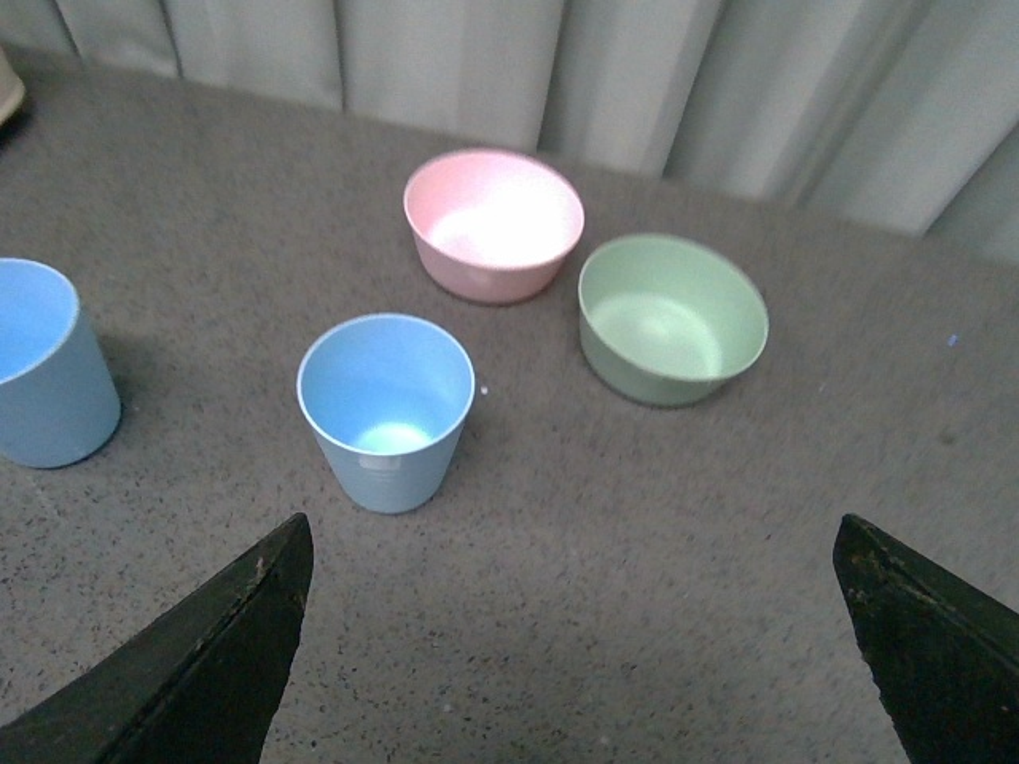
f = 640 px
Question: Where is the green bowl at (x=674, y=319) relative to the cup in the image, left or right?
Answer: Right.

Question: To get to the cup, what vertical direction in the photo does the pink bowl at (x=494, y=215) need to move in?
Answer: Down.

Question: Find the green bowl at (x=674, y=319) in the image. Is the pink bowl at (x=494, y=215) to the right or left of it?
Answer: Left.

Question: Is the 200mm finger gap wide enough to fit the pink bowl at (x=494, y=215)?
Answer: Yes.

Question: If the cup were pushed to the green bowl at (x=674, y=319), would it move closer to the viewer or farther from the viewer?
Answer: Farther.

